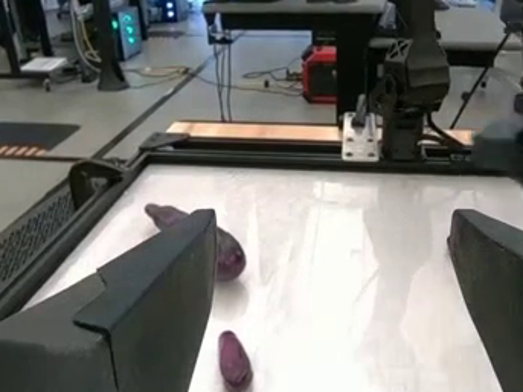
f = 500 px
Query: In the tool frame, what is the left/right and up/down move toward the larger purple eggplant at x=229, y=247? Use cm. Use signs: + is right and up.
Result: -7.0, -18.3
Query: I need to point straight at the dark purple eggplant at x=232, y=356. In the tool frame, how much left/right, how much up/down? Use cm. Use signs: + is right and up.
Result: -5.6, -21.2
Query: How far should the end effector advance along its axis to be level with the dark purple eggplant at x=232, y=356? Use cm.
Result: 19.9
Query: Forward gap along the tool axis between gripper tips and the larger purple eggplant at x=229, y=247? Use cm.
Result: 30.6
